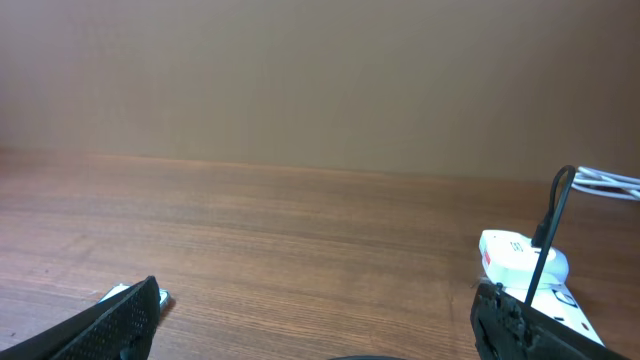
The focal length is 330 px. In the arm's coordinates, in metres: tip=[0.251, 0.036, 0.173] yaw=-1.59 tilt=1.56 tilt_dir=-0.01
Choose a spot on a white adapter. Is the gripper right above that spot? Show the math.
White adapter: pixel (510, 254)
Going straight down, the gripper lands: below the image
Error right in the image ≈ 0.185 m
Error up in the image ≈ 0.185 m
Image right, in the arm's axes = (cos(yaw), sin(yaw)) = (cos(-1.59), sin(-1.59)) = (-0.019, -1.000)
Image up, in the arm's axes = (-sin(yaw), cos(yaw)) = (1.000, -0.019)
Move = error right × image right + error up × image up = 0.185 × (-0.019, -1.000) + 0.185 × (1.000, -0.019) = (0.181, -0.189) m
Target = tip + move = (0.251, 0.036) + (0.181, -0.189) = (0.432, -0.153) m
Length of the move = √(0.181² + (-0.189)²) = 0.262 m
Lined up (within 0.02 m)? 0.262 ≥ 0.02, so no
